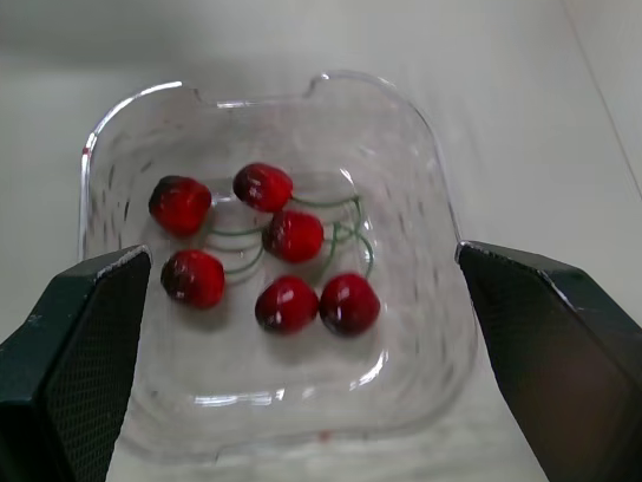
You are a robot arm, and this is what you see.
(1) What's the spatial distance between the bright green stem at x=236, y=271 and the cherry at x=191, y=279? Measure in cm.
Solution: 2.9
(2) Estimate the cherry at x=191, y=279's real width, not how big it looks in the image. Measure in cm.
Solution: 3.2
